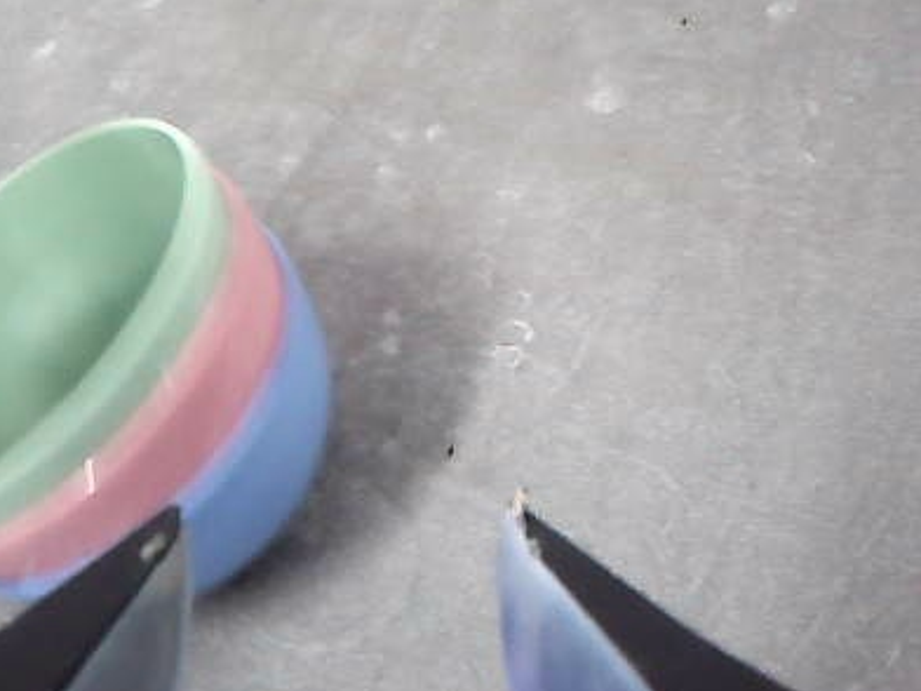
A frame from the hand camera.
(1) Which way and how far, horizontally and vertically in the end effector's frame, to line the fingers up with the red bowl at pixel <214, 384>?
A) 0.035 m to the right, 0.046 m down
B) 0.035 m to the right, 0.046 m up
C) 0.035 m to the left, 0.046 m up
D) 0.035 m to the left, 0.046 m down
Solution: D
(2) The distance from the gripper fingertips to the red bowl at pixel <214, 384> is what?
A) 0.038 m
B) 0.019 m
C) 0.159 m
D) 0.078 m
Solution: C
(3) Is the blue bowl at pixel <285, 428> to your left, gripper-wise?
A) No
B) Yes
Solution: B
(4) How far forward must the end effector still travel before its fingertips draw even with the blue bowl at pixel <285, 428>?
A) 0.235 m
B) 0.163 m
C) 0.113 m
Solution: B
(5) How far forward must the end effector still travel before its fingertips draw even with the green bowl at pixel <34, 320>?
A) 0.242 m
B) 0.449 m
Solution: A
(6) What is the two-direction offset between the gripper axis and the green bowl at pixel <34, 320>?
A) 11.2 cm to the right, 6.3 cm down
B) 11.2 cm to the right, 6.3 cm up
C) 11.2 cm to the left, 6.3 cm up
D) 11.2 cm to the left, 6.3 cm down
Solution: D
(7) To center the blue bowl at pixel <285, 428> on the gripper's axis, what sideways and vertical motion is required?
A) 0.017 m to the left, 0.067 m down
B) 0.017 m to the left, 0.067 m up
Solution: A
